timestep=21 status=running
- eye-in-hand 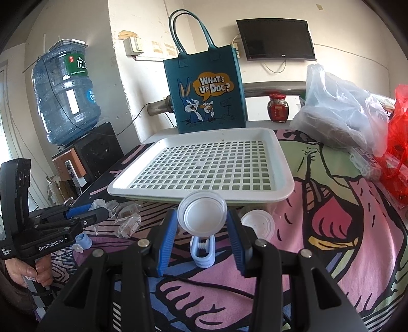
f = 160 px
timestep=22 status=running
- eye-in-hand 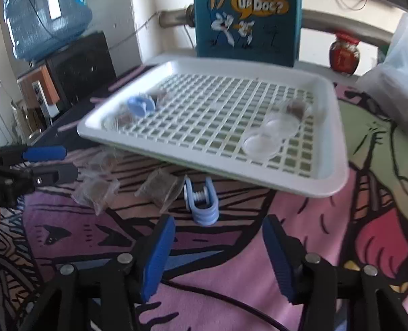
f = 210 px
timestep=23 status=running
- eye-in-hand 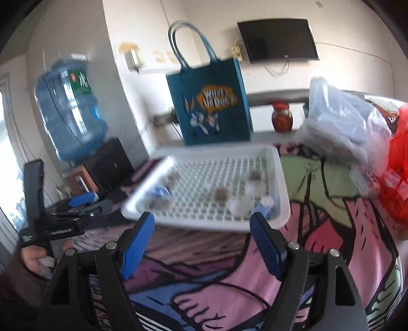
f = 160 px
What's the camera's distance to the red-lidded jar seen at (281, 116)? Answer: Approx. 0.474 m
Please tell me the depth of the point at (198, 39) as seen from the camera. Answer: Approx. 1.196 m
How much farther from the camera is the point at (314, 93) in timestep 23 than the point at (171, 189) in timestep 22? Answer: 0.116 m
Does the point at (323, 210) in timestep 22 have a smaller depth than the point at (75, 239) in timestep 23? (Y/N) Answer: Y
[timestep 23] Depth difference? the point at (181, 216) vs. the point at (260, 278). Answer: Approx. 0.123 m
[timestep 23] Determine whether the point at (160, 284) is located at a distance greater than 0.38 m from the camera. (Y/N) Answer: N
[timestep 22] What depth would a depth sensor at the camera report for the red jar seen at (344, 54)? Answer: Approx. 0.353 m
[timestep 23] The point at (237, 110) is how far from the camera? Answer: Approx. 0.483 m
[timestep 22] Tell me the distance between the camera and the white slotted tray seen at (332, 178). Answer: Approx. 0.140 m
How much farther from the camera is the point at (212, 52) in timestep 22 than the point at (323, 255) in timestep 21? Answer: 0.364 m
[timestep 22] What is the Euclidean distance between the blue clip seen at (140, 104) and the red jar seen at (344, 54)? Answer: Approx. 0.463 m
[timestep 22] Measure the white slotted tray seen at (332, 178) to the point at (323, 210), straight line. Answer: Approx. 0.036 m
